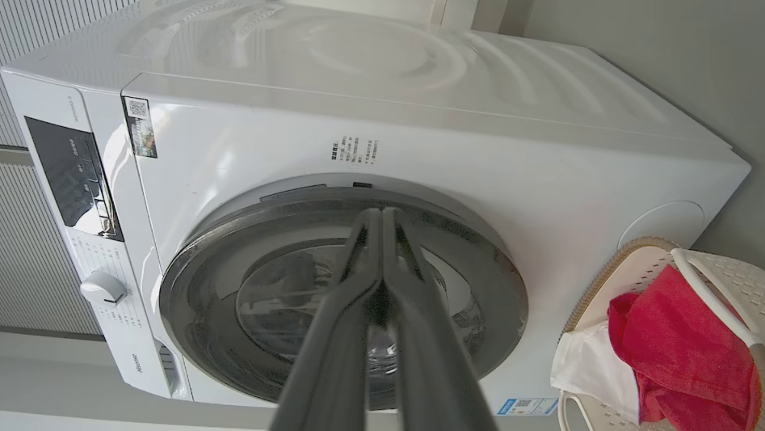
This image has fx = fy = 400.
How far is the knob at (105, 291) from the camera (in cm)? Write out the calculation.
Physical size ≈ 5.2 cm
Edges: (87, 277), (118, 302)
Apparent size = √((118 - 87)² + (302 - 277)²) = 40 px
Distance = focal length × physical size / apparent size = 400 × 5.2 / 40 = 52.0 cm
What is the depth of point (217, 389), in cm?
71.7
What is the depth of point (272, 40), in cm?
56.0
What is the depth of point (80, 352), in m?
2.11
